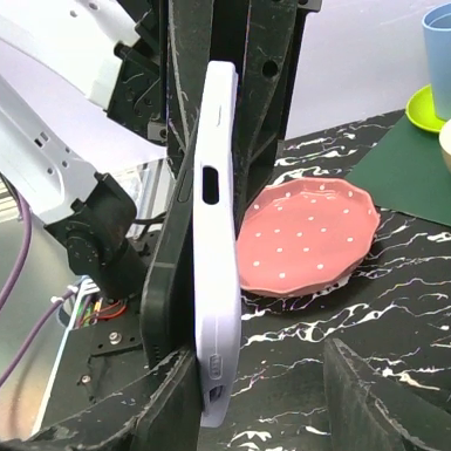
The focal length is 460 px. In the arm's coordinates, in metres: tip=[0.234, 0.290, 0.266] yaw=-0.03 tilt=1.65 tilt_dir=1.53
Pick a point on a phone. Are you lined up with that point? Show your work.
Phone: pixel (171, 246)
Going straight down, the gripper lands at: (262, 345)
Error right in the picture: about -0.017 m
Error up in the picture: about 0.011 m
Picture right, in the arm's axes = (cos(yaw), sin(yaw)) = (cos(-0.03), sin(-0.03)) = (1.000, -0.030)
Picture up, in the arm's axes = (-sin(yaw), cos(yaw)) = (0.030, 1.000)
Move = error right * picture right + error up * picture up = -0.017 * (1.000, -0.030) + 0.011 * (0.030, 1.000) = (-0.017, 0.012) m
Goal = tip + move = (0.234, 0.290) + (-0.017, 0.012) = (0.217, 0.302) m
Distance to move = sqrt((-0.017)^2 + 0.012^2) = 0.021 m
Lined up (within 0.02 m)? 0.021 >= 0.02, so no
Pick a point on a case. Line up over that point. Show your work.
Case: pixel (217, 210)
Going straight down, the gripper lands at: (262, 345)
Error right in the picture: about -0.003 m
Error up in the picture: about 0.018 m
Picture right, in the arm's axes = (cos(yaw), sin(yaw)) = (cos(-0.03), sin(-0.03)) = (1.000, -0.030)
Picture up, in the arm's axes = (-sin(yaw), cos(yaw)) = (0.030, 1.000)
Move = error right * picture right + error up * picture up = -0.003 * (1.000, -0.030) + 0.018 * (0.030, 1.000) = (-0.002, 0.018) m
Goal = tip + move = (0.234, 0.290) + (-0.002, 0.018) = (0.232, 0.308) m
Distance to move = sqrt((-0.002)^2 + 0.018^2) = 0.018 m
Lined up to begin with (within 0.02 m)? 0.018 < 0.02, so yes
